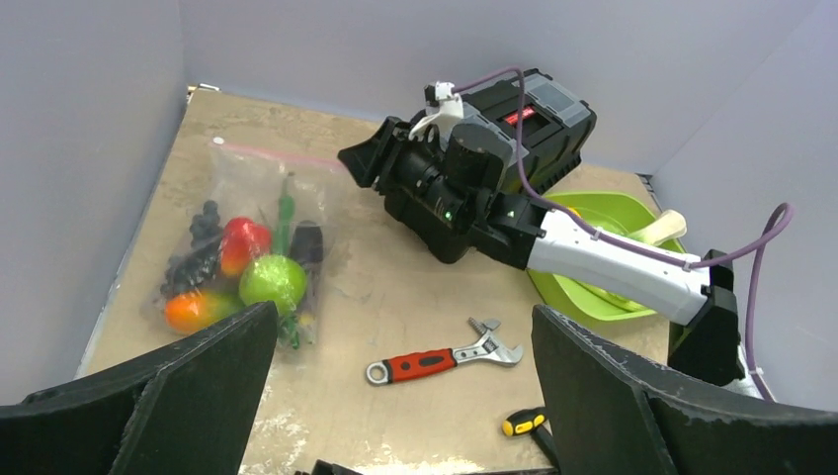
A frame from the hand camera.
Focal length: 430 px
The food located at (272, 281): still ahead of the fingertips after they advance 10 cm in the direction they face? Yes.
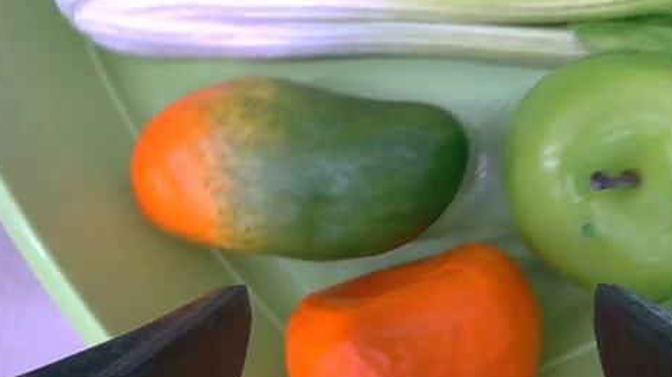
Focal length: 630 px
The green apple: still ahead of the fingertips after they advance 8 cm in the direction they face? No.
